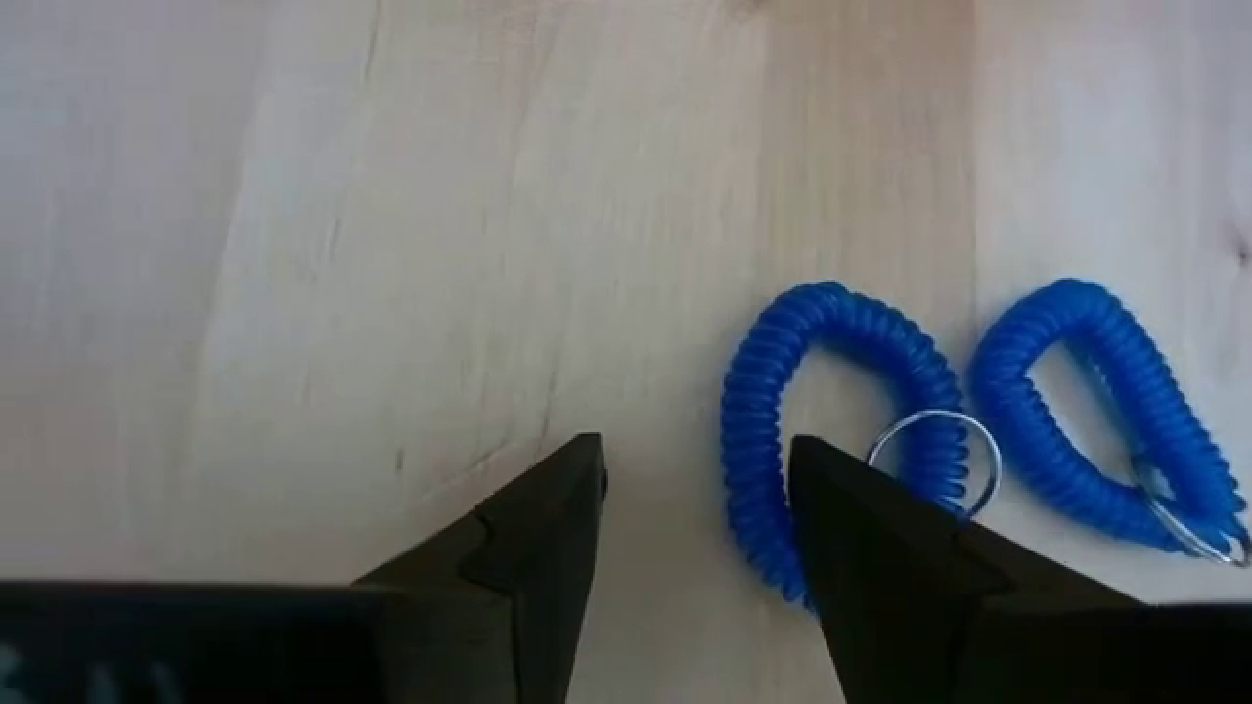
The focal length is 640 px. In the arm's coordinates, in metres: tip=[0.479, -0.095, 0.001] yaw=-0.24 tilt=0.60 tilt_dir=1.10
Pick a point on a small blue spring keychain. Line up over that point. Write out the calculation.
Small blue spring keychain: at (1071, 313)
Where the gripper would land: (687, 470)
Error right in the image ≈ 0.073 m
Error up in the image ≈ 0.029 m
Image right, in the arm's axes = (cos(yaw), sin(yaw)) = (cos(-0.24), sin(-0.24)) = (0.971, -0.238)
Image up, in the arm's axes = (-sin(yaw), cos(yaw)) = (0.238, 0.971)
Move = error right · image right + error up · image up = 0.073 · (0.971, -0.238) + 0.029 · (0.238, 0.971) = (0.078, 0.011) m
Target = tip + move = (0.479, -0.095) + (0.078, 0.011) = (0.557, -0.084) m
Length of the move = √(0.078² + 0.011²) = 0.079 m
Lined up to begin with (within 0.02 m)? 0.079 ≥ 0.02, so no
